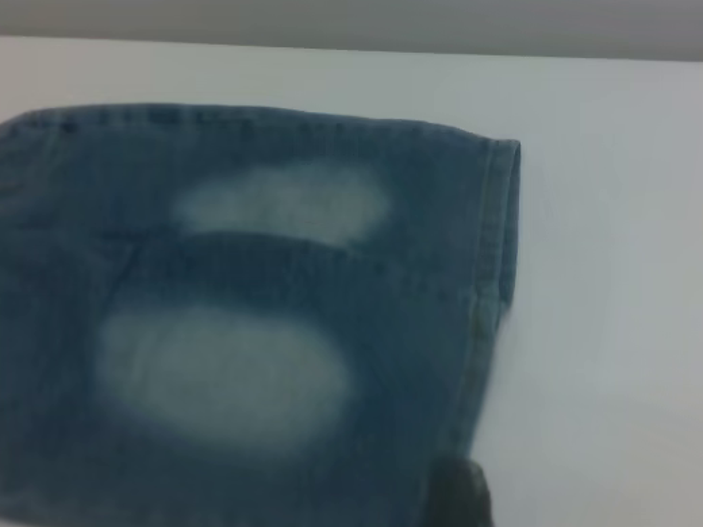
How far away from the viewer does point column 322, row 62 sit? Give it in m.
0.781 meters
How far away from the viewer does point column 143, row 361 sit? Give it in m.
0.522 meters
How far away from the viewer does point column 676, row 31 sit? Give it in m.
0.779 meters
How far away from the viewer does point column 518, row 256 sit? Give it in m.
0.589 meters
